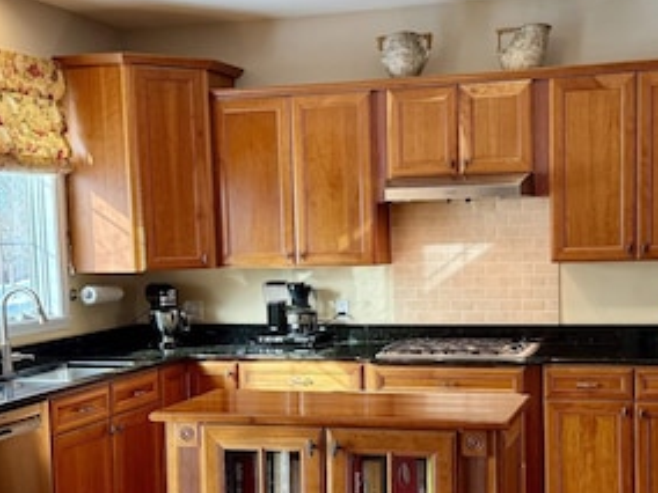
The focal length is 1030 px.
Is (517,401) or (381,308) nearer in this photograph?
(517,401)

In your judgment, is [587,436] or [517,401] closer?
[517,401]

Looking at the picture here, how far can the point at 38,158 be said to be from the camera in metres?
5.07

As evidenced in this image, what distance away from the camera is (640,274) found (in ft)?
16.6

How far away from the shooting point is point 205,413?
2731mm

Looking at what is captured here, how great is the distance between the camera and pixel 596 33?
16.9 feet

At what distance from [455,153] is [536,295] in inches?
33.7

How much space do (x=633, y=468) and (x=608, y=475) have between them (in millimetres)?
120

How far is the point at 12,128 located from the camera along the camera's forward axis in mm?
4907

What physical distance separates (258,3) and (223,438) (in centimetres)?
322

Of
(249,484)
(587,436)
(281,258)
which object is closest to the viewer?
(249,484)

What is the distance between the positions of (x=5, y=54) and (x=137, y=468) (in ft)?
6.59

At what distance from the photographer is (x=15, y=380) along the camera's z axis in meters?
4.45

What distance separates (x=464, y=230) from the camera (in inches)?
212

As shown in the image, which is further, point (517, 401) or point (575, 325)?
point (575, 325)

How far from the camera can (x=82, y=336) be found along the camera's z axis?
5466 millimetres

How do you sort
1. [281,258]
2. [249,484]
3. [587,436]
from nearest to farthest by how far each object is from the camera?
[249,484] < [587,436] < [281,258]

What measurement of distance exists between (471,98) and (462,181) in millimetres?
404

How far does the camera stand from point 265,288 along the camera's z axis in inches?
225

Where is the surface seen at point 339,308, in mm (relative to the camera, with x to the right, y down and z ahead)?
(60, 346, 5655)

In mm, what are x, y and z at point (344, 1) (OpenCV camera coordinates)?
(83, -1239, 5371)

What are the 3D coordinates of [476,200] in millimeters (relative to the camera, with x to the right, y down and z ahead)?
(756, -234, 5279)

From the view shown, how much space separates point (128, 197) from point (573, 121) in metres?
2.21
